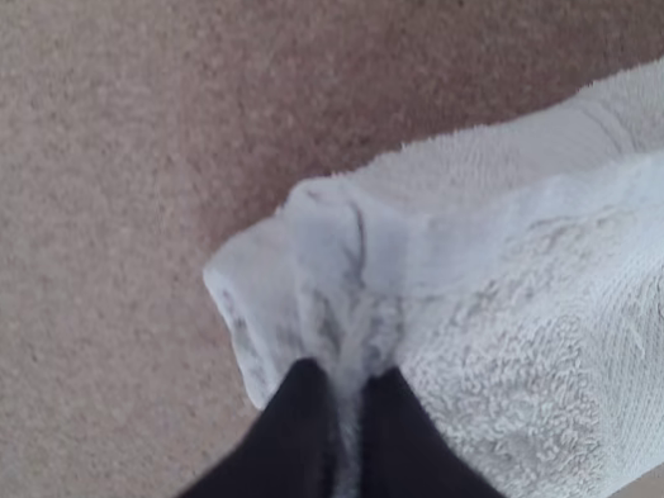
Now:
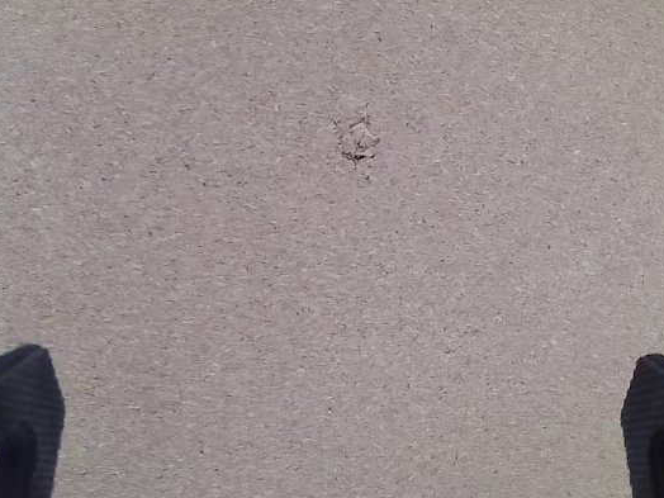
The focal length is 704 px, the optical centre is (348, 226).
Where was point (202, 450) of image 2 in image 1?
[35, 352]
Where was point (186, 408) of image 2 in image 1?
[4, 301]
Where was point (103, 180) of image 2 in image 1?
out of view
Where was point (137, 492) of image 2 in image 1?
out of view
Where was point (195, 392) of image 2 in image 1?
[9, 279]
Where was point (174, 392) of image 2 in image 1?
out of view
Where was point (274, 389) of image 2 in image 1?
[98, 261]
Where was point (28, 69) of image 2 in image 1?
out of view
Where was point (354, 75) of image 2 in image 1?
out of view
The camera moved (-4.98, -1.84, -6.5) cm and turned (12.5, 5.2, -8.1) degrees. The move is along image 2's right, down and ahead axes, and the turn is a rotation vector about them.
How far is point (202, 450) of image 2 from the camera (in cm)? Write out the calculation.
In image 1: (35, 352)
Lens distortion: too large to triangulate
Depth by eye ≈ 19.9 cm
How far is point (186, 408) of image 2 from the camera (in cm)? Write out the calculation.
In image 1: (4, 301)
Lens distortion: too large to triangulate
Depth by eye ≈ 19.7 cm
